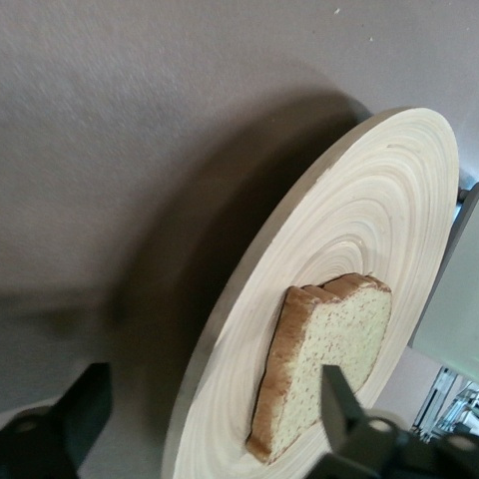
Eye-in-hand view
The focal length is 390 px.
> From the tips of the fingers, how far forward along the approach axis is the plate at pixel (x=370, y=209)?
About 0.087 m.
> does the gripper's pointing line pass within 0.05 m of the plate
Return a boolean.
False
